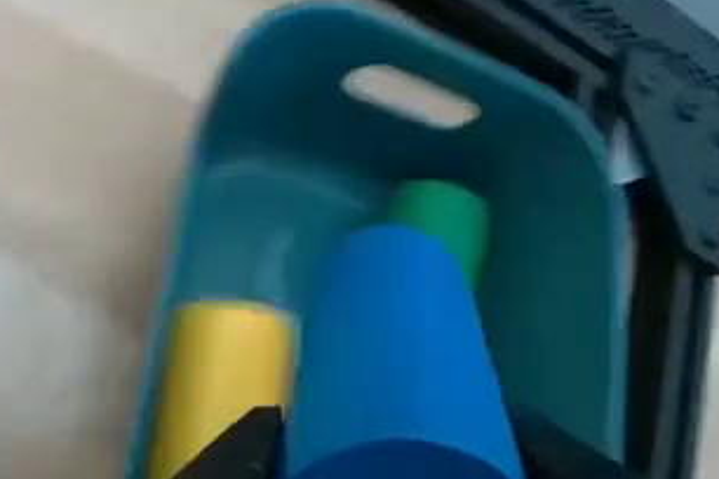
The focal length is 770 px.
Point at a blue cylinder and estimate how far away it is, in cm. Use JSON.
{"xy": [398, 437], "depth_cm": 7.9}
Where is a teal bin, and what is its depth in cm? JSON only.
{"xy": [543, 282], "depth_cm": 19.7}
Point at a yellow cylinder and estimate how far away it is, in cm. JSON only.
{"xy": [214, 386], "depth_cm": 16.0}
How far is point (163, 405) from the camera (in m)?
0.160
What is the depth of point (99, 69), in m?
0.192
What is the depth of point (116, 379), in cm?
18.1
